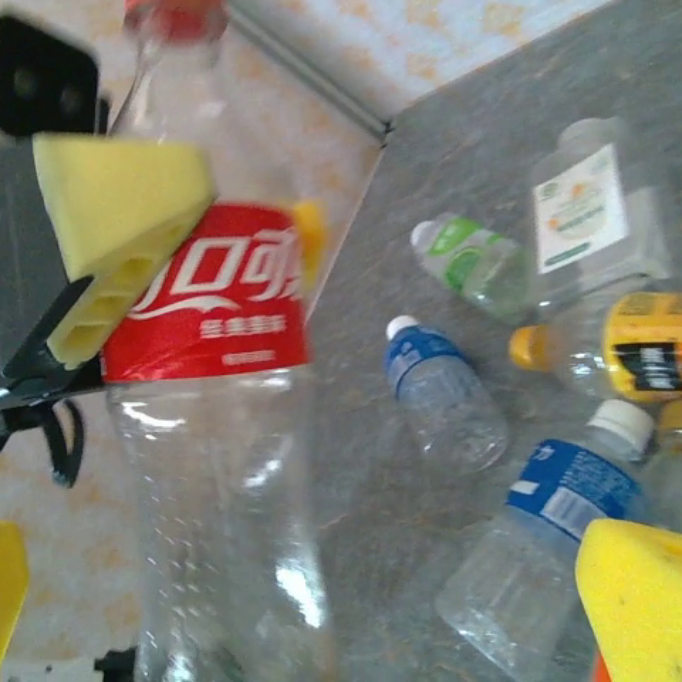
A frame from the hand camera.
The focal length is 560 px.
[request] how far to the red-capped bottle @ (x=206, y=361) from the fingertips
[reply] Estimated at 2.6 inches.
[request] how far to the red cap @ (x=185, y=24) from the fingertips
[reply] Estimated at 6.7 inches.
